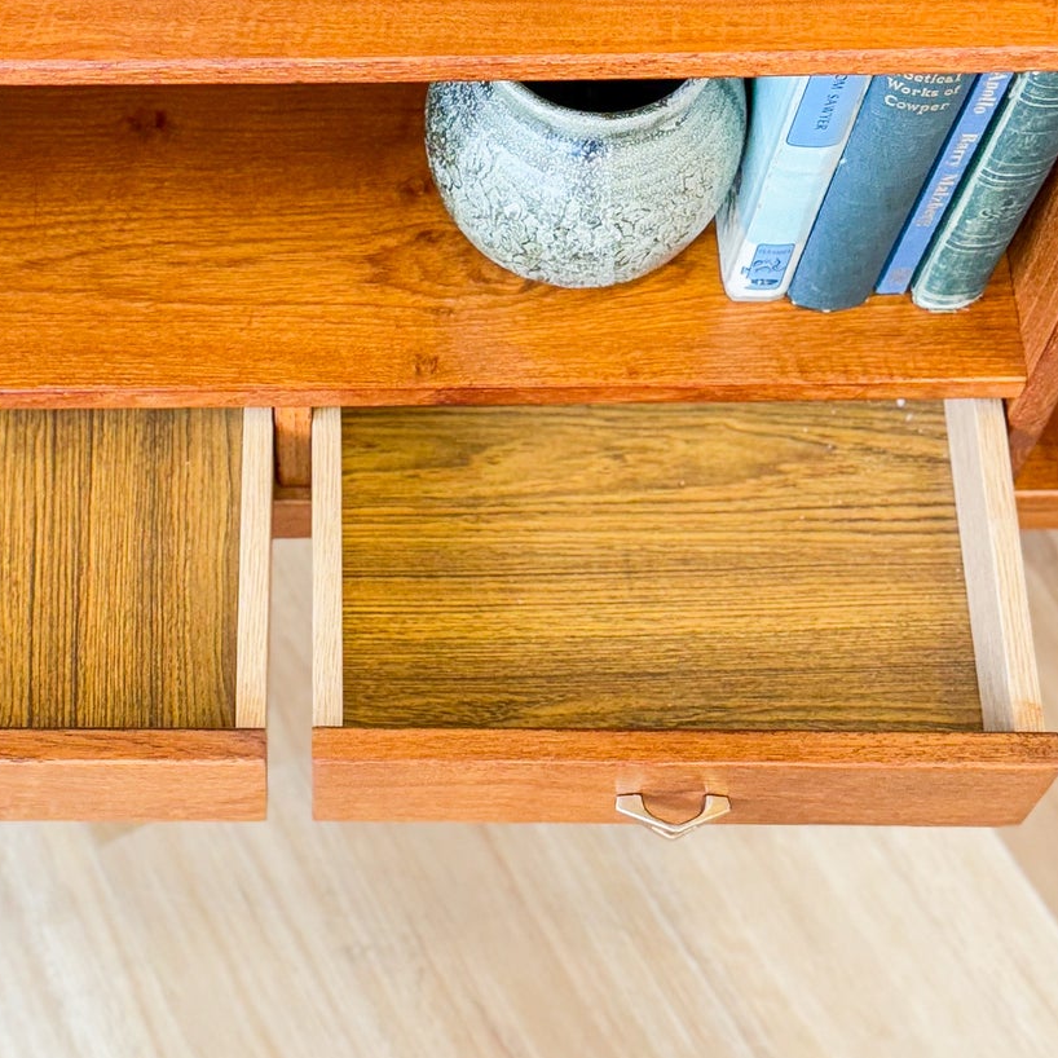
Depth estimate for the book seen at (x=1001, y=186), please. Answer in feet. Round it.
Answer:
Approximately 5 feet
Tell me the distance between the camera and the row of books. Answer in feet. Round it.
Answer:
Approximately 5 feet
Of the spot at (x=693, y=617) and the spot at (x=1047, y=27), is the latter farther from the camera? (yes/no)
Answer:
No
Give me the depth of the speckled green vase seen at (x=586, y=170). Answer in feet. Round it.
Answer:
Approximately 4 feet
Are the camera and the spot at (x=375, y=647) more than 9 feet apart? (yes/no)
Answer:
No
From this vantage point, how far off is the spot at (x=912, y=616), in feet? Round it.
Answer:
Approximately 5 feet
